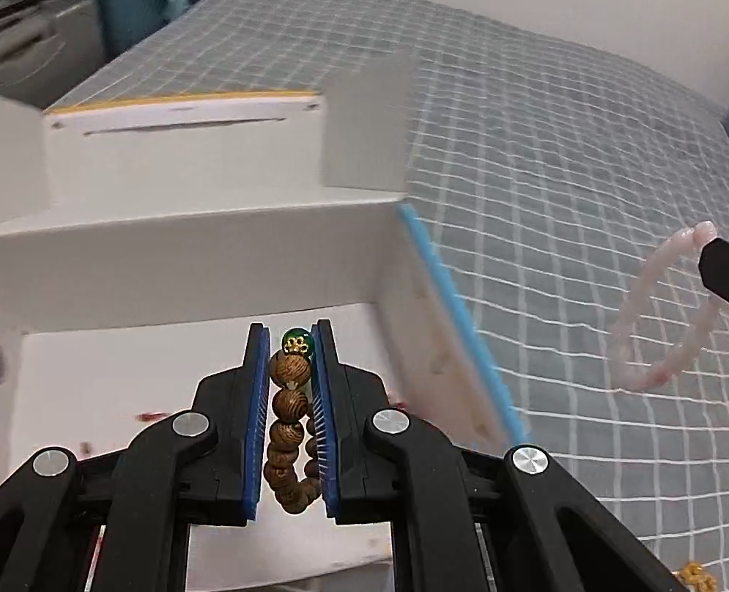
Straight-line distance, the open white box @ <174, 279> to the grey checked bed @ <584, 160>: 26.7 inches.
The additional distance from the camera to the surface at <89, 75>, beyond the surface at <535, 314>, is 10.6 inches.
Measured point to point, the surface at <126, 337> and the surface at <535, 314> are 15.2 inches apart.
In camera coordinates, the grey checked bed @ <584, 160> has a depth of 27.1 inches.
